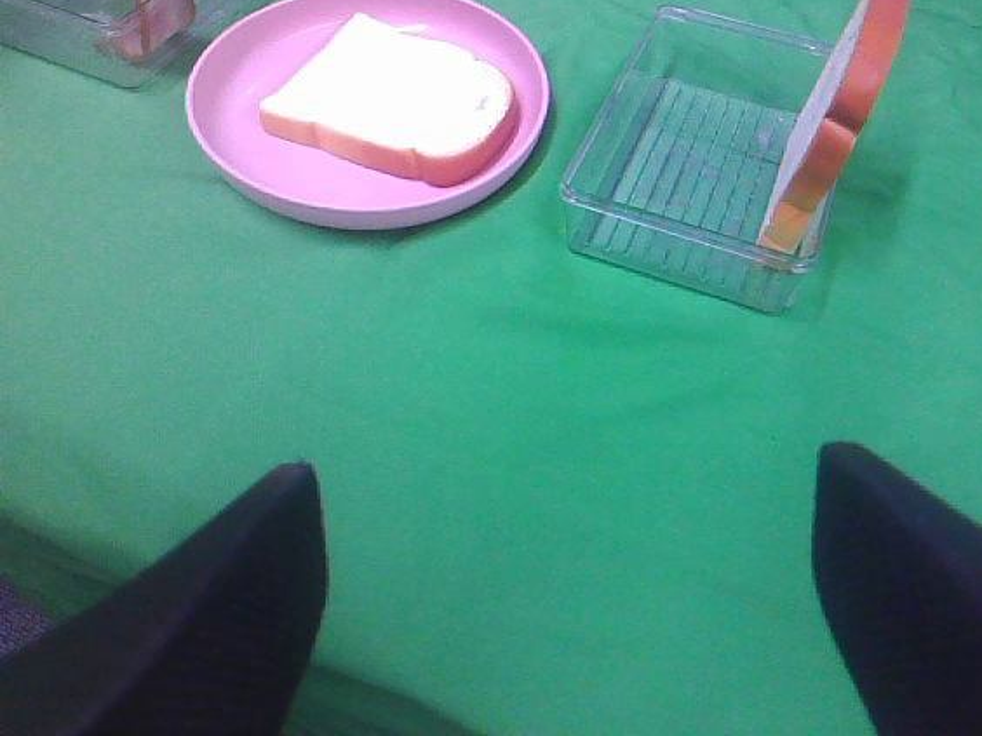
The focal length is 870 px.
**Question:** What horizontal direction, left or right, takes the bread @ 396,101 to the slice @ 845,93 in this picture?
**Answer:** right

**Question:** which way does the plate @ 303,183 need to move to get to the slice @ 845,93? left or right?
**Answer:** right

